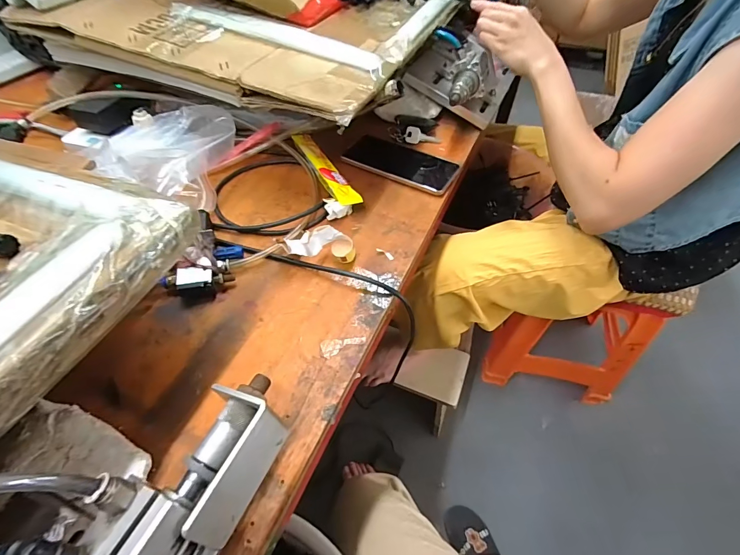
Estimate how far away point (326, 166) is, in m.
0.516
